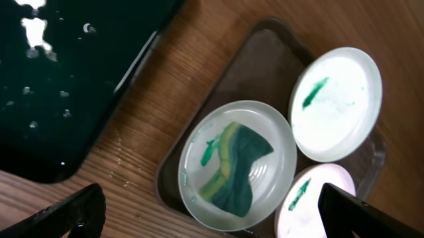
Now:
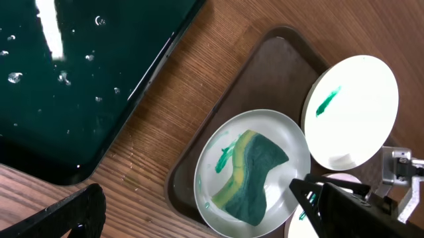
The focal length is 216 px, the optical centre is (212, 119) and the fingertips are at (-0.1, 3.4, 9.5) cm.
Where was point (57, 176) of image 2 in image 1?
[41, 175]
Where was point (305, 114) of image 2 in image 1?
[292, 105]
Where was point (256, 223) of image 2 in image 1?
[243, 215]
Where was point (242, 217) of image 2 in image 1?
[229, 209]
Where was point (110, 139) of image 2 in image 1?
[96, 134]
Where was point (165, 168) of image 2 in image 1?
[154, 163]
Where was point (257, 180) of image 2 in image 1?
[242, 172]
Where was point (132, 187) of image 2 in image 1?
[121, 183]
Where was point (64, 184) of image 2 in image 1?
[49, 181]
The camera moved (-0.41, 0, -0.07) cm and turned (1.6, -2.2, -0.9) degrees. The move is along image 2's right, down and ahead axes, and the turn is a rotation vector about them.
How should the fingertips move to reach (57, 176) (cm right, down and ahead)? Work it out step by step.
Match in image 1: (41, 175)
Lens distortion: small
With the camera's turn undone = (41, 175) rotated by (-1.6, 2.2, 0.9) degrees = (52, 177)
Parallax in x = 52 − 57 = -5 px, too small to triangulate
Depth ≈ 21.2 cm
Right of the camera ≈ -15.4 cm
Down from the camera ≈ 5.7 cm
From the fingertips = (right, down, depth) − fingertips = (-15.4, 5.7, 21.2) − (-0.1, 3.4, 9.5) = (-15.3, 2.3, 11.7) cm
Between the fingers? no
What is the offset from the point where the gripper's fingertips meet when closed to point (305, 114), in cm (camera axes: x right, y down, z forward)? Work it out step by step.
Match in image 1: (292, 105)
Lens distortion: small
With the camera's turn undone = (292, 105) rotated by (-1.6, 2.2, 0.9) degrees = (302, 112)
Parallax in x = 302 − 305 = -3 px, too small to triangulate
Depth ≈ 32.0 cm
Right of the camera ≈ 13.9 cm
Down from the camera ≈ -0.9 cm
From the fingertips = (right, down, depth) − fingertips = (13.9, -0.9, 32.0) − (-0.1, 3.4, 9.5) = (14.0, -4.3, 22.5) cm
Between the fingers? no
